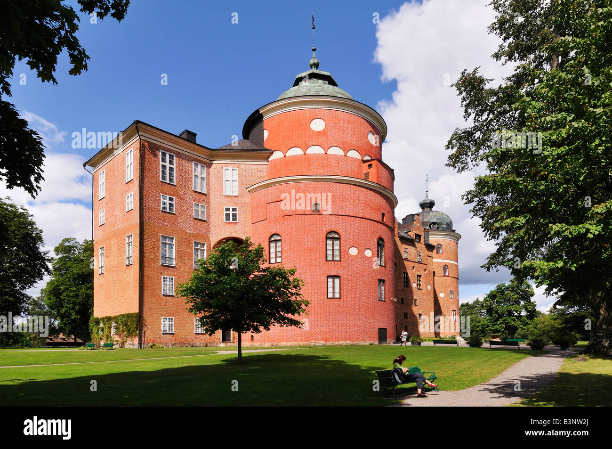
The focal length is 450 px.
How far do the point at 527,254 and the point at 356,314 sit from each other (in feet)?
52.4

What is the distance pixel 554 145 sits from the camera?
35.8 feet

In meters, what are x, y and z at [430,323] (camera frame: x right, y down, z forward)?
(17.75, 14.16, 63.56)

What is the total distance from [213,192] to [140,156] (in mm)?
7902

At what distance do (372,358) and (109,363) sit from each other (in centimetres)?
1269

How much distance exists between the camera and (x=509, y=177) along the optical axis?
1062 cm

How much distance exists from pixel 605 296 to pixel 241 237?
3302 cm

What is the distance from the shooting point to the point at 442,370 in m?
17.4

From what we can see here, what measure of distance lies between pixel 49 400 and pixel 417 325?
5519 centimetres

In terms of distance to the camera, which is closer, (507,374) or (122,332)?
(507,374)

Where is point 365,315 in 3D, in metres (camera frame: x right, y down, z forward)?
(5.01, 7.74, 37.78)

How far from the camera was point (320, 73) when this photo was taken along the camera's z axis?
166 feet

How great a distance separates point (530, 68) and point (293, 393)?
1194 cm

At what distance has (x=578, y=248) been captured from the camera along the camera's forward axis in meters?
10.4

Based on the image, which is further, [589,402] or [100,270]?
[100,270]

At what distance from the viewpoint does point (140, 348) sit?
108ft

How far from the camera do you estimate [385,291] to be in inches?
1598

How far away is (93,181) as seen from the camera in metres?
43.5

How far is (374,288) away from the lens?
38938mm

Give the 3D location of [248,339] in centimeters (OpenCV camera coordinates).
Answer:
(-491, 989, 3825)
